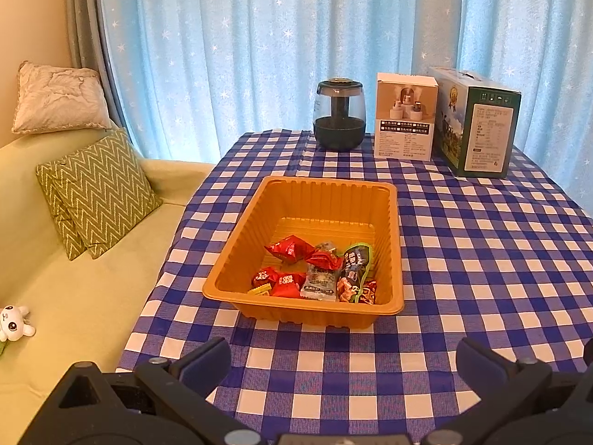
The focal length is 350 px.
the orange ribbed tray seen at 242,246 real width: 21.7cm
distance the white box seen at 405,116 to the dark round jar seen at 339,114: 15.7cm
distance between the green box seen at 480,123 and the orange ribbed tray seen at 242,246: 52.5cm
